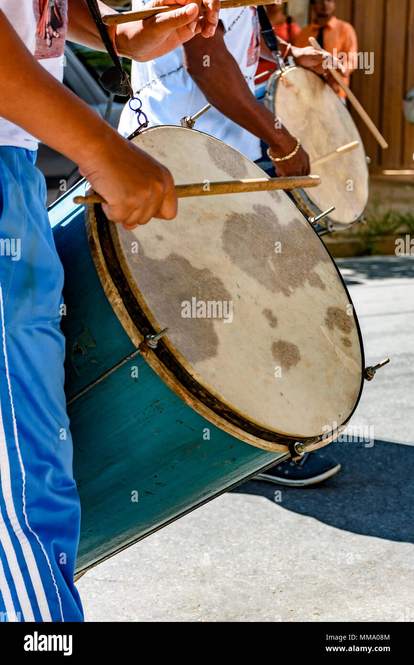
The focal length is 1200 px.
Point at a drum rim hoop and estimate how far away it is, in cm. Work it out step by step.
Location: (167, 356)
Opposite edges: (85, 216), (319, 447)
Apparent span = sqrt((319 - 85)**2 + (447 - 216)**2) = 329 px
True span ~ 49.0 cm
Distance = focal length * true span / apparent span = 1200 * 49.0 / 329 = 178.7 cm
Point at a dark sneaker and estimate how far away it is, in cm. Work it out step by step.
Location: (301, 471)
Opposite edges: (253, 479), (340, 465)
Apparent span = sqrt((340 - 253)**2 + (479 - 465)**2) = 88 px
True span ~ 22.8 cm
Distance = focal length * true span / apparent span = 1200 * 22.8 / 88 = 310.9 cm
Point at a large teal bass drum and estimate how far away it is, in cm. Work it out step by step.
Location: (209, 353)
Opposite edges: (115, 552), (248, 160)
Apparent span = sqrt((248 - 115)**2 + (552 - 160)**2) = 414 px
True span ~ 65.0 cm
Distance = focal length * true span / apparent span = 1200 * 65.0 / 414 = 188.4 cm
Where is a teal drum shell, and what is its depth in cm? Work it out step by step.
Location: (129, 418)
Opposite edges: (54, 203), (168, 522)
Apparent span = sqrt((168 - 54)**2 + (522 - 203)**2) = 339 px
True span ~ 52.6 cm
Distance = focal length * true span / apparent span = 1200 * 52.6 / 339 = 186.2 cm
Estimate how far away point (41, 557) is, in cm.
159.1
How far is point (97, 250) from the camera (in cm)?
178.3
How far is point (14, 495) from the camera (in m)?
1.591
